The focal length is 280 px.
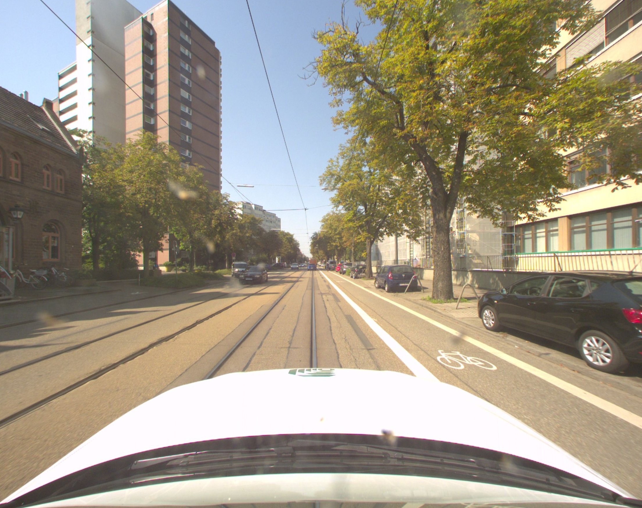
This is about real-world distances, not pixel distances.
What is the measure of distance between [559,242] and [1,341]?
97.1ft

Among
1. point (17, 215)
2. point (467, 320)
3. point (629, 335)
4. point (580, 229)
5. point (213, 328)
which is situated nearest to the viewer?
point (629, 335)

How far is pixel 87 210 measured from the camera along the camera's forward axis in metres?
23.8

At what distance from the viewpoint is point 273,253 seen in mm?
78274

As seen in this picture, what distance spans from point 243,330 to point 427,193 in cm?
1051

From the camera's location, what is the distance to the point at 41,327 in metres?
7.32

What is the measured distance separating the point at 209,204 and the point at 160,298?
1555cm

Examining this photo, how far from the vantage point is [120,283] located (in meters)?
21.8

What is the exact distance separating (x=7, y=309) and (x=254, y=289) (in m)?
10.6

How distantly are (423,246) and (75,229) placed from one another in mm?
32841

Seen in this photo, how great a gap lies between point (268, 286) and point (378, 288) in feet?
25.1

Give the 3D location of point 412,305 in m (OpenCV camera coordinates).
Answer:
(3.53, 1.98, 11.15)

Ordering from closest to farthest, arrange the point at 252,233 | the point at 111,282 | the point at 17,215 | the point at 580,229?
the point at 17,215, the point at 580,229, the point at 111,282, the point at 252,233

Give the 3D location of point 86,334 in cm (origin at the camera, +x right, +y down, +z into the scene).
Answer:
(-537, 182, 616)

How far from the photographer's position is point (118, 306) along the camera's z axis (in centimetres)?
1147

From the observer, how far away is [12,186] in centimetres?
1353

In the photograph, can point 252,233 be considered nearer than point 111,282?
No

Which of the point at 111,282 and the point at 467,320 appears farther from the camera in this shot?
the point at 111,282

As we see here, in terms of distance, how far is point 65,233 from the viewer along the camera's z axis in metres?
16.5

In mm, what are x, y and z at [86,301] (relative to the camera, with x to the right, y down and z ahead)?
(-10297, 2070, 11855)

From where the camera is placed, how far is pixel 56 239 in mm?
16323

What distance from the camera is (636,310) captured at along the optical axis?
402 centimetres

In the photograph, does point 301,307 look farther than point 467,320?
Yes
